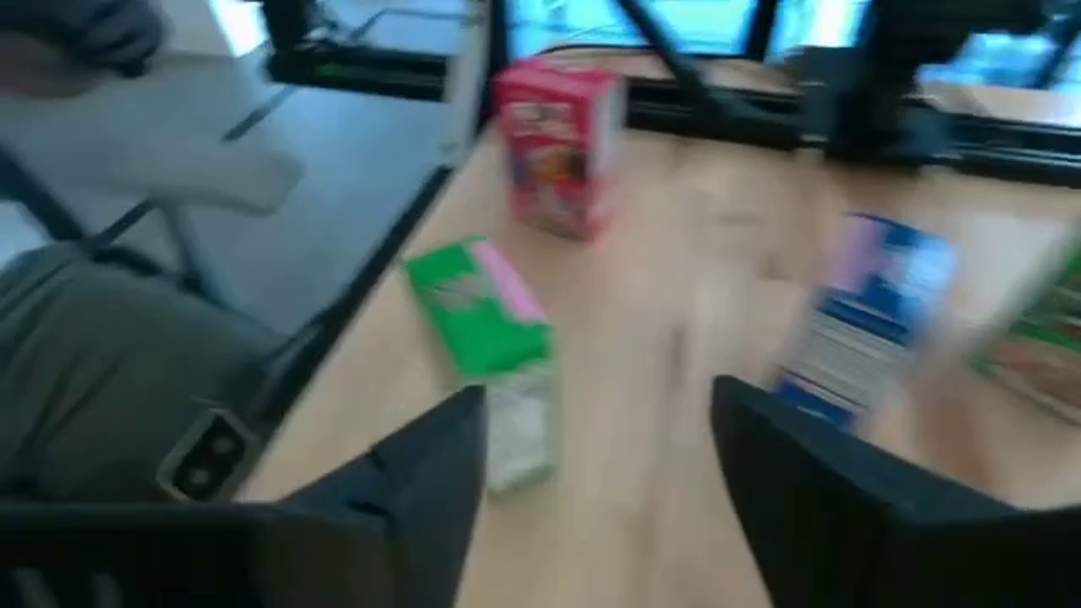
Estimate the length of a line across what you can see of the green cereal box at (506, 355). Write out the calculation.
Actual size: about 3.9 cm
Edges: (460, 374), (551, 339)
Apparent size = sqrt((551 - 460)^2 + (374 - 339)^2) = 97 px
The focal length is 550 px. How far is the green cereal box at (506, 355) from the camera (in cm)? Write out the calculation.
Depth = focal length * actual size / apparent size = 550 * 3.9 / 97 = 22.1 cm
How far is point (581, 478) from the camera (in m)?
0.303
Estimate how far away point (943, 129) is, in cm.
49.0
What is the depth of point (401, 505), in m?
0.061
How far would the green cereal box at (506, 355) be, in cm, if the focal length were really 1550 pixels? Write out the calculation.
Depth = focal length * actual size / apparent size = 1550 * 3.9 / 97 = 62.3 cm
